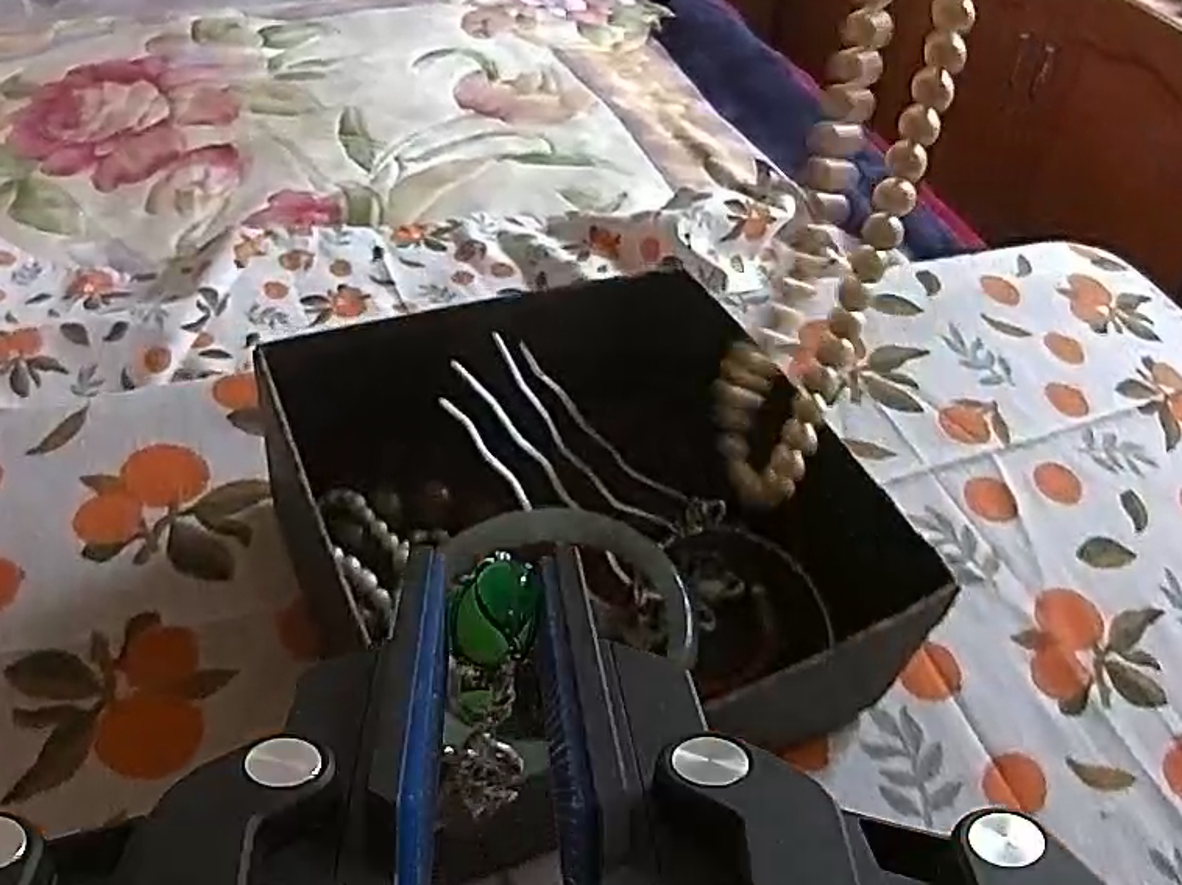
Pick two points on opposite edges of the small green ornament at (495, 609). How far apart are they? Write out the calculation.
Physical size ≈ 1.6 cm
Edge pixels: (479, 667), (511, 556)
Size in pixels = √((511 − 479)² + (667 − 556)²) = 116 px
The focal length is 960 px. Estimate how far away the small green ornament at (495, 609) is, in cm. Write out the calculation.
Depth = focal length × physical size / size in pixels = 960 × 1.6 / 116 = 13.2 cm
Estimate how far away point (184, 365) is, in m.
0.682
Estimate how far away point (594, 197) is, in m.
0.941
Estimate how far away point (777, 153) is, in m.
1.081
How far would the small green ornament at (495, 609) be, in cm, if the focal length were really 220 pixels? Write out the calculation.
Depth = focal length × physical size / size in pixels = 220 × 1.6 / 116 = 3.0 cm
